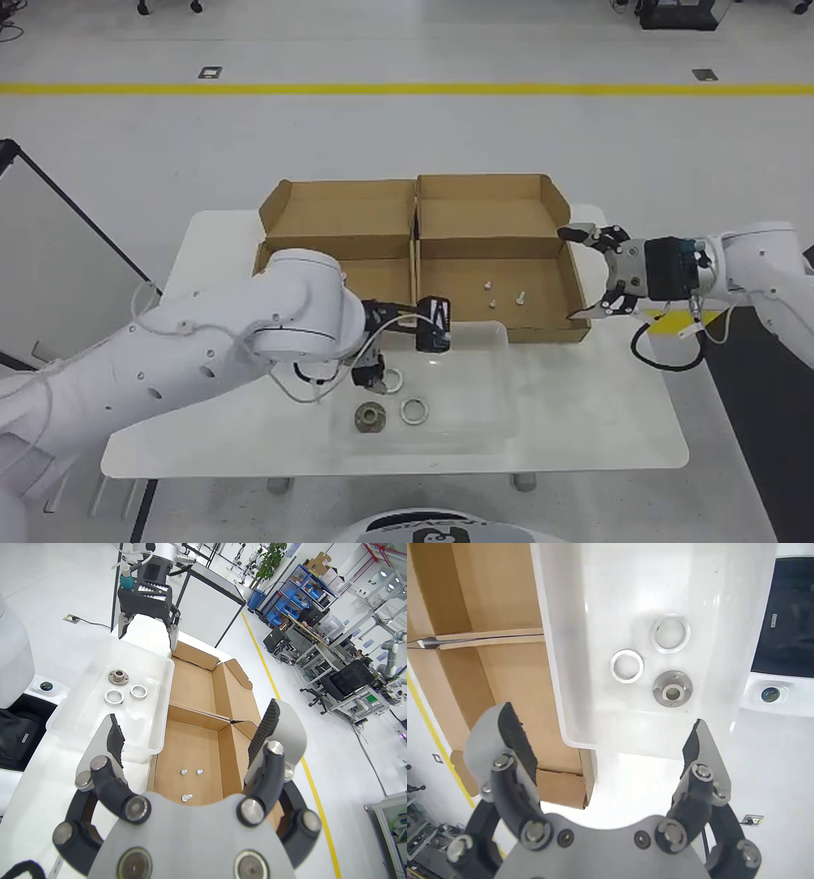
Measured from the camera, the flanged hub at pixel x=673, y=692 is 10.2 inches away.
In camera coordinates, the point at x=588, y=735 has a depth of 9.9 inches.
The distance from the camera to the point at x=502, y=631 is 8.8 inches.
